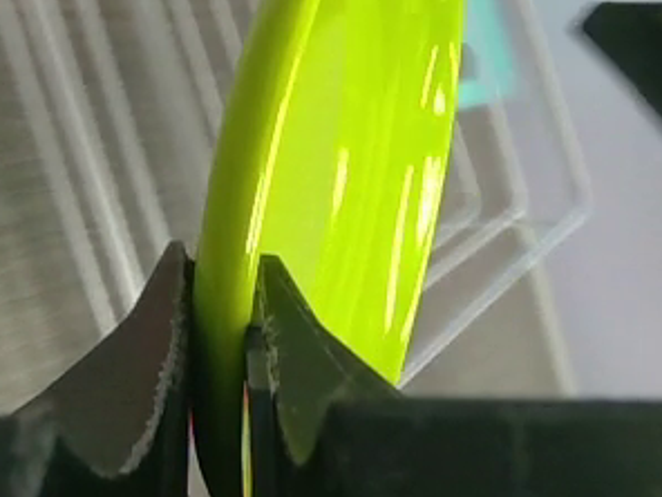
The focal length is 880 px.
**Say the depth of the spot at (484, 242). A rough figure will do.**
63 centimeters, roughly.

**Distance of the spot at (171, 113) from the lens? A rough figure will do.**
Somewhere near 43 centimeters.

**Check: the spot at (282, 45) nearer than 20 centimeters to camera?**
yes

